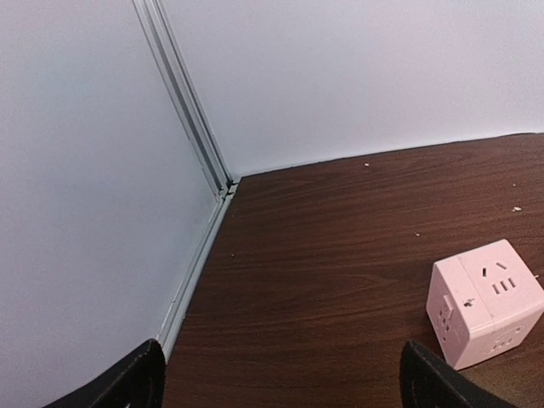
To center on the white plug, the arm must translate right.
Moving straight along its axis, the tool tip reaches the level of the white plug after 36 millimetres.
